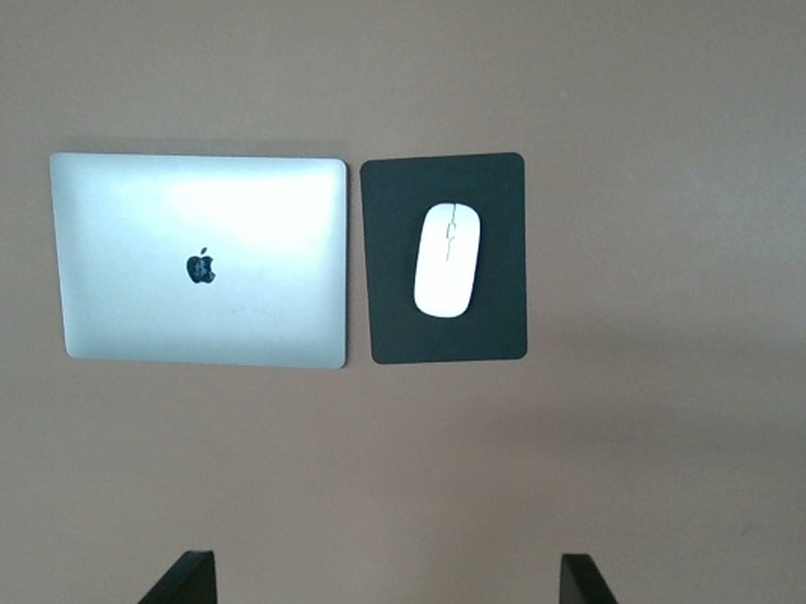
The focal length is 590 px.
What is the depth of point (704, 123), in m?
0.569
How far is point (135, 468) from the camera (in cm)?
65.5
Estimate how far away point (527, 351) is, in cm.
61.8
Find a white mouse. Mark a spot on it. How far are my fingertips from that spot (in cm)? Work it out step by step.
Where the fingertips would meet: pixel (387, 584), depth: about 16.4 cm
White mouse: pixel (452, 227), depth: about 58.1 cm
Ahead = object depth - fingertip depth = 58.1 - 16.4 = 41.7 cm
Right of the fingertips: about 3.8 cm
Down from the fingertips: about -19.7 cm
Distance = sqrt(ahead^2 + right^2 + down^2) = sqrt(41.7^2 + 3.8^2 + (-19.7)^2) = 46.3 cm
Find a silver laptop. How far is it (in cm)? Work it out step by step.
Location: (196, 258)
Edges: (57, 257), (347, 264)
Size in the image = sqrt((347 - 57)^2 + (264 - 257)^2) = 290 px
Physical size: about 30.5 cm
Distance = focal length * physical size / size in the image = 590 * 30.5 / 290 = 62.1 cm
